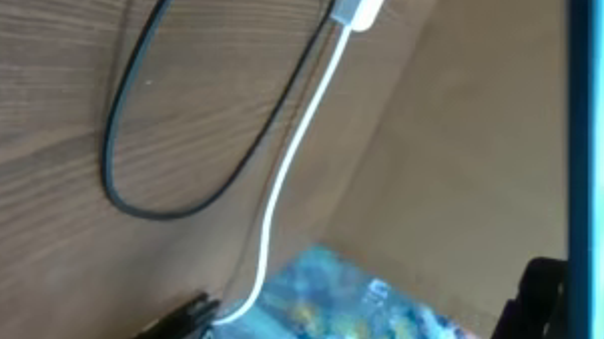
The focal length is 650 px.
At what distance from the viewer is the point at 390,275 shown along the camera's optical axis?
1.00 m

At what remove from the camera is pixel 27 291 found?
0.37 metres

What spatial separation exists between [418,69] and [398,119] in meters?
0.08

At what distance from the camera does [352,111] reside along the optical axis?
0.79 m

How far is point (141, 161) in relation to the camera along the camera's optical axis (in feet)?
1.34

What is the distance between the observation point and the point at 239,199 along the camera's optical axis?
1.936 feet

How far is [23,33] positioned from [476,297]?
32.01 inches

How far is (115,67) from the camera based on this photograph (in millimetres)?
340

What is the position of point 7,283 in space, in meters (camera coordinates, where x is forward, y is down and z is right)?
(0.351, 0.058, -0.145)

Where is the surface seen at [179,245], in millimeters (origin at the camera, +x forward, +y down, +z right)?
(523, 60, -91)

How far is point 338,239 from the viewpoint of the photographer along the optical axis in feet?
3.37

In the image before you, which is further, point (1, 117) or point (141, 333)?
point (141, 333)

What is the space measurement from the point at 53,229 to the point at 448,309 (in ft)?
2.41

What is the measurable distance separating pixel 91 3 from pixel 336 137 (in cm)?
50.4

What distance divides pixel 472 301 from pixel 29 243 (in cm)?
74.6

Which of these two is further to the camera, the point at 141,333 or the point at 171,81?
the point at 141,333

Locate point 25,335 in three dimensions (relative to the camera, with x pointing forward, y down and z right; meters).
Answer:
(0.390, 0.095, -0.153)

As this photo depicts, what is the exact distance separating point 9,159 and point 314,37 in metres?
0.30

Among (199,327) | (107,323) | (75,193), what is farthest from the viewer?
(199,327)

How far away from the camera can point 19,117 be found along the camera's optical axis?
300 millimetres

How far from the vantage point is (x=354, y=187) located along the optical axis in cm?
100.1

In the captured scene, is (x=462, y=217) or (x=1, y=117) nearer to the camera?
(x=1, y=117)

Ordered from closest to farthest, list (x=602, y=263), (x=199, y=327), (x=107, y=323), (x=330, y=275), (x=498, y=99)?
(x=602, y=263) → (x=107, y=323) → (x=199, y=327) → (x=498, y=99) → (x=330, y=275)
